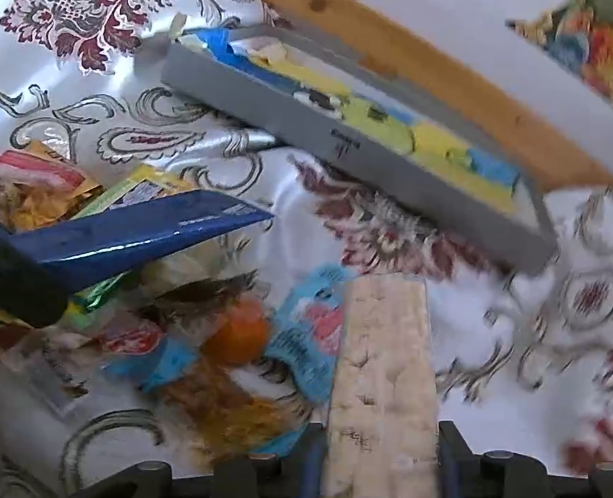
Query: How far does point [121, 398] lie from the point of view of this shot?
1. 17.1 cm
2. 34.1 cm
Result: 1. 17.1 cm
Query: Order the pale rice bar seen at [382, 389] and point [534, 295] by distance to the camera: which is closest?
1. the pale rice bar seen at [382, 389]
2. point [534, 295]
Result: 1. the pale rice bar seen at [382, 389]
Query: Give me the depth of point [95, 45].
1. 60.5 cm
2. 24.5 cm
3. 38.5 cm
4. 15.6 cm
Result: 3. 38.5 cm
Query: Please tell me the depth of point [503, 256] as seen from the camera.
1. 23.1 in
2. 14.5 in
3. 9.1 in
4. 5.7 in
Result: 2. 14.5 in
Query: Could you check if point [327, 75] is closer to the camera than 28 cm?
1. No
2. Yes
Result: 1. No
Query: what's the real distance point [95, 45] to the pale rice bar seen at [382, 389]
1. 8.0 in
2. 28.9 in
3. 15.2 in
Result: 3. 15.2 in
